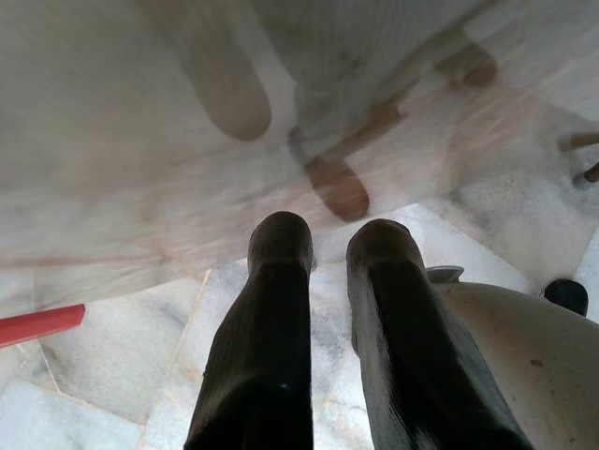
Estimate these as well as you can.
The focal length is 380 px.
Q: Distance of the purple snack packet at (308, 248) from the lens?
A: purple snack packet not found
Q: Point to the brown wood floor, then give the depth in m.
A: no brown wood floor visible
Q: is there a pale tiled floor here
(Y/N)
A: Y
